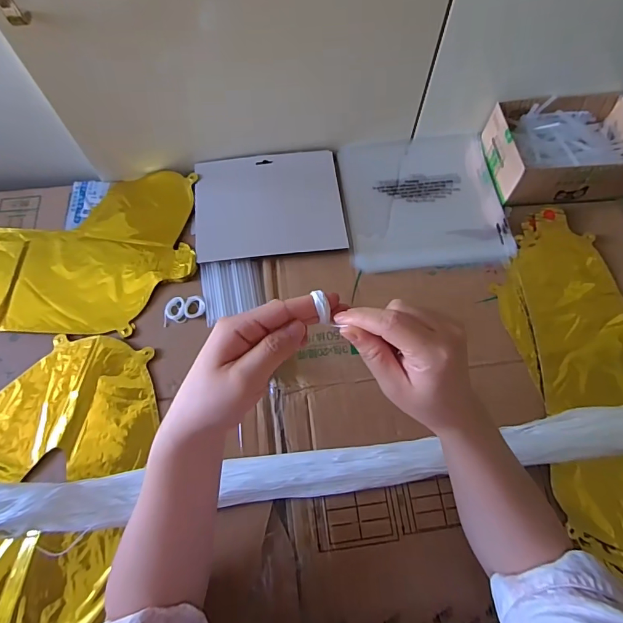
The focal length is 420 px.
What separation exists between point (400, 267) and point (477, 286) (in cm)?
10.0

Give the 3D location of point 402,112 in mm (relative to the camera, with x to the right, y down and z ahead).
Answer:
(136, -297, 634)

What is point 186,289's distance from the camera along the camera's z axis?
53.6 cm

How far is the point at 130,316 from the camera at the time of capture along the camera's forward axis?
1.709 ft

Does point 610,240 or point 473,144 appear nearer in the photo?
point 610,240

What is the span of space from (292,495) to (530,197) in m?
0.488

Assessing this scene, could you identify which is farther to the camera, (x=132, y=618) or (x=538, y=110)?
(x=538, y=110)

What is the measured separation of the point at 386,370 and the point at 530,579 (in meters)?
0.232

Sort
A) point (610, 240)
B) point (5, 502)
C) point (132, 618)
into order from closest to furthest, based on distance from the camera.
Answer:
point (132, 618) < point (5, 502) < point (610, 240)

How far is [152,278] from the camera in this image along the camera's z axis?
0.538 m

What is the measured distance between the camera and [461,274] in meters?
0.552

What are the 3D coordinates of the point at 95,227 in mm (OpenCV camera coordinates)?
(-292, -114, 575)

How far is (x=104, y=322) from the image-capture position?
51.7 centimetres

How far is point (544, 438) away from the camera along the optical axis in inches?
17.89

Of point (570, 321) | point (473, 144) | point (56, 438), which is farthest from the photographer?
point (473, 144)

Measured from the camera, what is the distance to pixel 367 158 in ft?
2.055

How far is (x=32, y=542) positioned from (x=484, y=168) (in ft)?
2.368

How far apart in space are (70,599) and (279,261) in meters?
0.420

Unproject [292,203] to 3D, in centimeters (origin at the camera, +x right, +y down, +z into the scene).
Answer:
(-2.6, -14.9, 58.6)

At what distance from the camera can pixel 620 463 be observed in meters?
0.469

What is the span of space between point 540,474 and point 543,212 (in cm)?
34.2

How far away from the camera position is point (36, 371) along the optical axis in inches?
19.25

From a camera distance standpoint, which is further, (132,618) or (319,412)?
(319,412)
